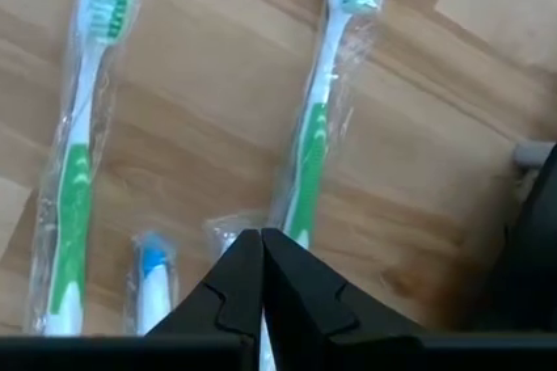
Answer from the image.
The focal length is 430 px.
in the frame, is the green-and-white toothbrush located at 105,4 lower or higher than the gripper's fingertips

higher

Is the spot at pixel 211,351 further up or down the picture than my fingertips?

down

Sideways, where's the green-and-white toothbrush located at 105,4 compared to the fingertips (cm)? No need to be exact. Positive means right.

-5

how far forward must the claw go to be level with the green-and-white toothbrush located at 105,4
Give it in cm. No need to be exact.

5

